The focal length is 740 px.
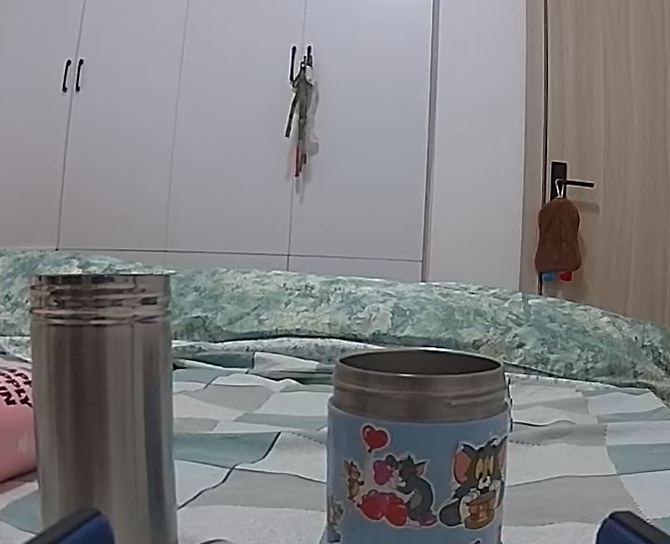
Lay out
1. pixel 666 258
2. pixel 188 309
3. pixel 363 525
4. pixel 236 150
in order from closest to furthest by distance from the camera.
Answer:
1. pixel 363 525
2. pixel 188 309
3. pixel 666 258
4. pixel 236 150

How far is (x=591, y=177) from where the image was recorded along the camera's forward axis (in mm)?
2277

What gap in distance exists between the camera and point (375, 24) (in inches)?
95.10

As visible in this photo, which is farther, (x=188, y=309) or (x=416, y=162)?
(x=416, y=162)

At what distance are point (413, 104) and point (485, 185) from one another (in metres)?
0.353

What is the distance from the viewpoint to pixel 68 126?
2588 mm

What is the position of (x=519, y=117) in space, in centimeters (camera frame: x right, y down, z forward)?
(59.1, -50.6, 232.6)

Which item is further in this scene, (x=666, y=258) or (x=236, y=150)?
(x=236, y=150)

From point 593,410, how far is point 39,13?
2.612 metres

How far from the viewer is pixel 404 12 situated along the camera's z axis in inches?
94.56

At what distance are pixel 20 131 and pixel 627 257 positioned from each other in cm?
220.8

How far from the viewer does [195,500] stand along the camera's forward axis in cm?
48.8

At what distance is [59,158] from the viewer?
258.5 cm

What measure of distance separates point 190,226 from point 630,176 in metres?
1.458

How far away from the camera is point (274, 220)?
243.4 cm

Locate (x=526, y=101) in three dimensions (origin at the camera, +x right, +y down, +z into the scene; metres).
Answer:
(0.615, -0.561, 2.324)

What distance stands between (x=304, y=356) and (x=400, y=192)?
1334mm

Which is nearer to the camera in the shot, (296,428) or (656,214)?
(296,428)

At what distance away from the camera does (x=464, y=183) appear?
2.344 m

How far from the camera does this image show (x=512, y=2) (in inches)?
92.41

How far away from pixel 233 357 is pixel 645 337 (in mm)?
698

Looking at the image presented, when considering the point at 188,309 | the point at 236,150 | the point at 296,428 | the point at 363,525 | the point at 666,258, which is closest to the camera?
the point at 363,525

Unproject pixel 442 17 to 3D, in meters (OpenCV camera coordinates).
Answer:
(0.354, -0.858, 2.383)
